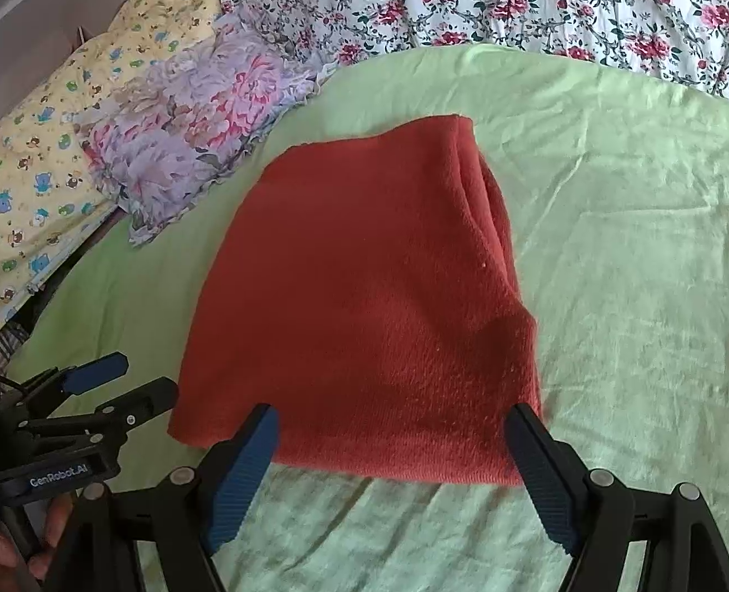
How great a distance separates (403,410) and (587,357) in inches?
4.30

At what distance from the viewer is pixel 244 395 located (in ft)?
0.625

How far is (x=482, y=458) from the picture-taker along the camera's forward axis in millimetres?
126

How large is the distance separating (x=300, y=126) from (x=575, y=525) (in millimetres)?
501

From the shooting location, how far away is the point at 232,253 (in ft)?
0.880

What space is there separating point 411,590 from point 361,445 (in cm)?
8.4

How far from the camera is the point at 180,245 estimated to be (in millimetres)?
405

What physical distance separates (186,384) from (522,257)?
249mm

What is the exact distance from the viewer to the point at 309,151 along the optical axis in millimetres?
337

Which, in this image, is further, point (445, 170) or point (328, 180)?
point (328, 180)

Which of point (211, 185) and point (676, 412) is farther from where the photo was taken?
point (211, 185)

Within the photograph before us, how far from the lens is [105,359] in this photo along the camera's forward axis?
0.667 feet

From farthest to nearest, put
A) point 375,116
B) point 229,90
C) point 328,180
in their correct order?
point 229,90 → point 375,116 → point 328,180

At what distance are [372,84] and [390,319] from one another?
1.258 ft

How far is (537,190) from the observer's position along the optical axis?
24.2 centimetres

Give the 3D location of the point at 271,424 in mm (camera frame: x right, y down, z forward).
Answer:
(-32, 43, 108)

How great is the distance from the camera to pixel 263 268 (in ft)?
0.791

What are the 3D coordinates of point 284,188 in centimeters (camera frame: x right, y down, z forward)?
(-7.6, -10.2, 30.8)

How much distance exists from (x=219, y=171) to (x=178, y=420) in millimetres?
410

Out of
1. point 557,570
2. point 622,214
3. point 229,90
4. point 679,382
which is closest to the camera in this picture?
point 557,570

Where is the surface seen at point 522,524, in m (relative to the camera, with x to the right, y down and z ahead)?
(0.075, 0.111, 0.126)

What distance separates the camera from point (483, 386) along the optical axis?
140 millimetres

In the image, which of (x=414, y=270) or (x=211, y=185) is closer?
(x=414, y=270)
